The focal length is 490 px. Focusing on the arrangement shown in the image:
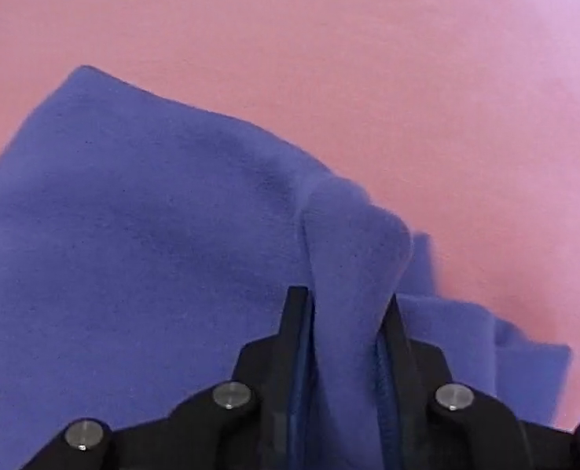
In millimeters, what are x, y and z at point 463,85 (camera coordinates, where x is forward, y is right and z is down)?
(248, 97, -83)

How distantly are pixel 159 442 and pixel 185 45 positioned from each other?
29.7 centimetres

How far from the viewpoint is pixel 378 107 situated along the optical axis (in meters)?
0.253

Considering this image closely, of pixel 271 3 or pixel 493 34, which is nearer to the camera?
pixel 493 34

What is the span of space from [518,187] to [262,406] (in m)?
0.185

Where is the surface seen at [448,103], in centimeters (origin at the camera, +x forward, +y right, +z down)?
(24.5, 8.6, -7.1)

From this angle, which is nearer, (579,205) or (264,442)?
(264,442)

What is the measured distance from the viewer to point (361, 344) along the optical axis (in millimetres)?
98

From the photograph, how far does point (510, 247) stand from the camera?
20.4cm

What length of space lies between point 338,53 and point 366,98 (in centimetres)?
4.2

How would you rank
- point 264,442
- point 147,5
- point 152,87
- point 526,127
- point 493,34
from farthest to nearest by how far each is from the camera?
point 147,5, point 152,87, point 493,34, point 526,127, point 264,442

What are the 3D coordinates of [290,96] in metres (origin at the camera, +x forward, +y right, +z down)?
(0.270, 0.000, -0.080)

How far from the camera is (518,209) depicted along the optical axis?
0.689ft

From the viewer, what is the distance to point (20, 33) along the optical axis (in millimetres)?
385

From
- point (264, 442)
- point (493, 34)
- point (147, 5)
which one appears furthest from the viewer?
point (147, 5)

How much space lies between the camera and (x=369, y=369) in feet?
0.321

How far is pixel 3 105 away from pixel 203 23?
18.4 cm

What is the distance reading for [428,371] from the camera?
86 mm

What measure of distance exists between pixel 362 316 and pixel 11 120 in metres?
0.341

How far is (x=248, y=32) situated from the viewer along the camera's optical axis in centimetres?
30.5

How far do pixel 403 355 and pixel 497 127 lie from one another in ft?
0.607

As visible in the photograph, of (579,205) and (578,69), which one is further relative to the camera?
(578,69)

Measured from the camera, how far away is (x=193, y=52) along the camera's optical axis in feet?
1.008
